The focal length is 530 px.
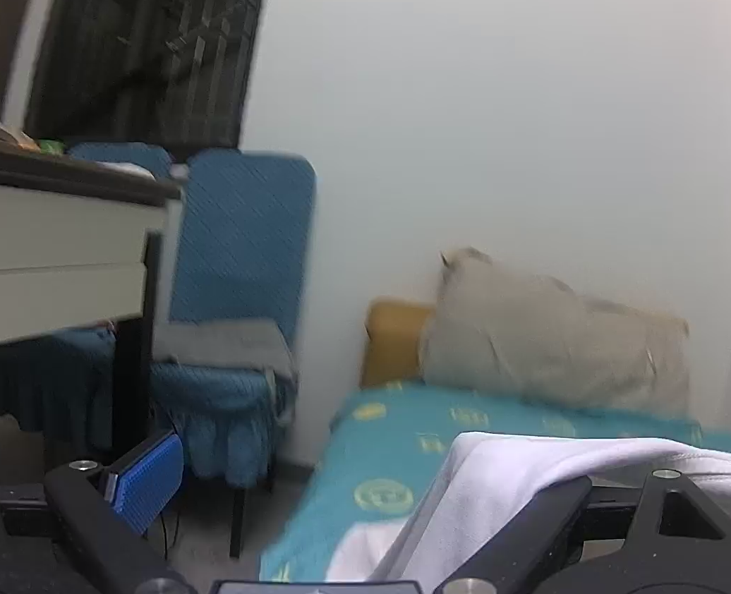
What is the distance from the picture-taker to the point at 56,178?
0.47 meters

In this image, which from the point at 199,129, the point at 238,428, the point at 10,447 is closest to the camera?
the point at 238,428

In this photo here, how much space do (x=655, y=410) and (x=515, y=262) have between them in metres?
0.53

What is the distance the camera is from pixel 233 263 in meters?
1.38

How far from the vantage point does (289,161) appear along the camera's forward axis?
4.536 feet

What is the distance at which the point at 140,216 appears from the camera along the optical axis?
2.237 feet

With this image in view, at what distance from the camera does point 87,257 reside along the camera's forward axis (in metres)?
0.58

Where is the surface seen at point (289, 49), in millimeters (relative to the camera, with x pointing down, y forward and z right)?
(-720, 1393, -207)

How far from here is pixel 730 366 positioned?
1306 mm

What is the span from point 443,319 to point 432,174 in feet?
1.33

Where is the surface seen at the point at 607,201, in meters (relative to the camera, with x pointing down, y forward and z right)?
(-0.263, 1.322, 0.667)

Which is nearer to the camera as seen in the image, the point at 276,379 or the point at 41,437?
the point at 276,379

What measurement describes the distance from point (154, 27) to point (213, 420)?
4.479ft

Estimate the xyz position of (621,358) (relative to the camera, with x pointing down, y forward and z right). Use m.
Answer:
(0.136, 1.121, 0.600)

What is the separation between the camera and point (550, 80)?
1.32 metres

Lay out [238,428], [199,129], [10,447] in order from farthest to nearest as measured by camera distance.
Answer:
[199,129] > [10,447] > [238,428]

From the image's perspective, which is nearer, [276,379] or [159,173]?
[276,379]

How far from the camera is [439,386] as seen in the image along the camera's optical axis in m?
1.20

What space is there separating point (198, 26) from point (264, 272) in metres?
0.89

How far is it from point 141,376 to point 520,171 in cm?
106.8

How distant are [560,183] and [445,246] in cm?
36.6

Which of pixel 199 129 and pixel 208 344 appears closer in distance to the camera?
pixel 208 344

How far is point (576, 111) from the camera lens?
1316 millimetres
